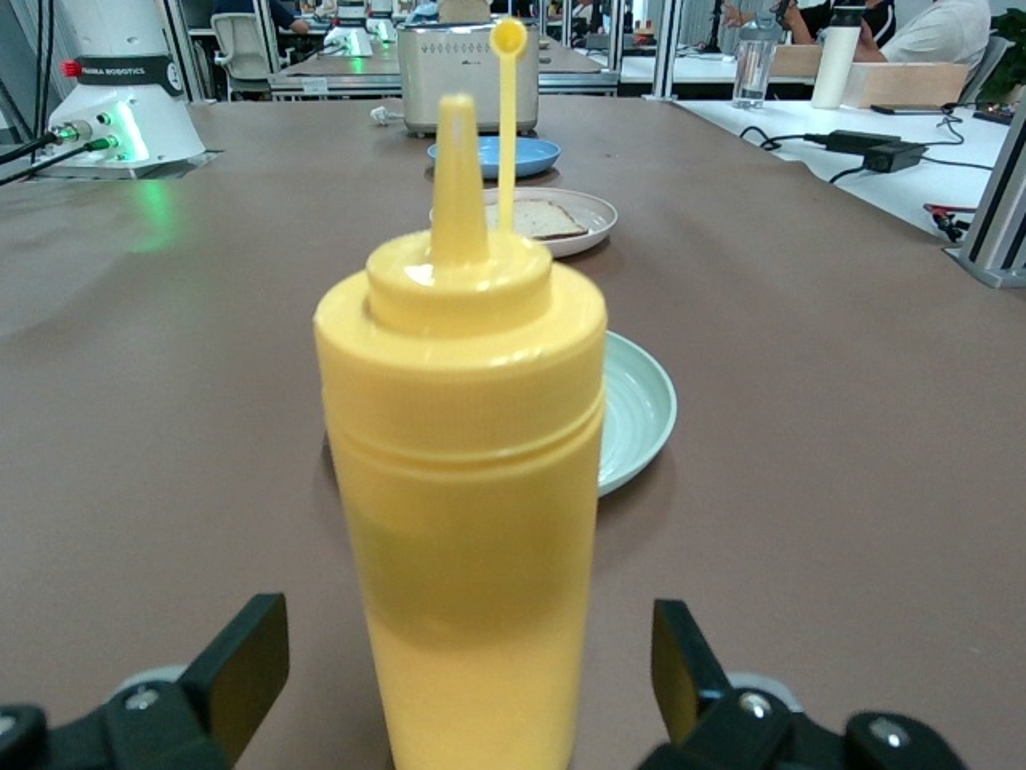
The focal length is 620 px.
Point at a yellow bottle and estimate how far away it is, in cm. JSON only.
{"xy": [460, 352], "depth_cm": 11.5}
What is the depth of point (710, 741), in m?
0.095
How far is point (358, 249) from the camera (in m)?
0.636
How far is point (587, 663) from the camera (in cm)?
24.1
